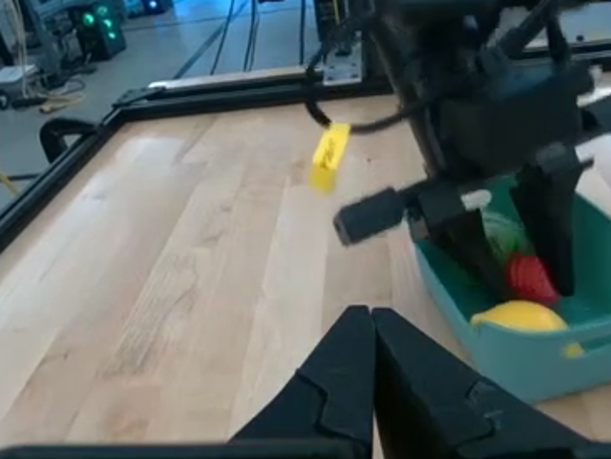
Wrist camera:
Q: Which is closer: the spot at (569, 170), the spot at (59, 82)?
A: The spot at (569, 170) is nearer.
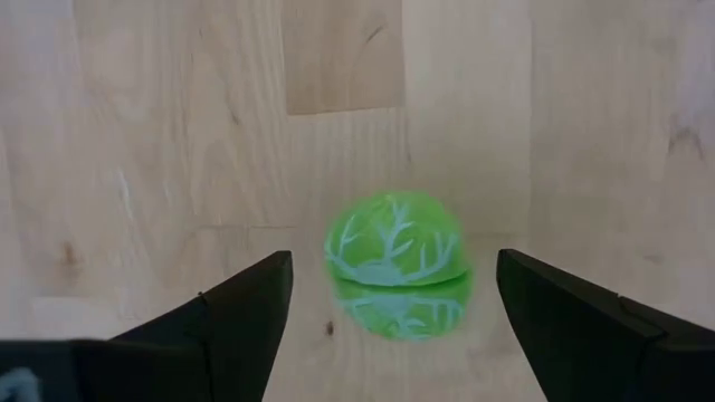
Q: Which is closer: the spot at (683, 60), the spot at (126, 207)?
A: The spot at (683, 60) is nearer.
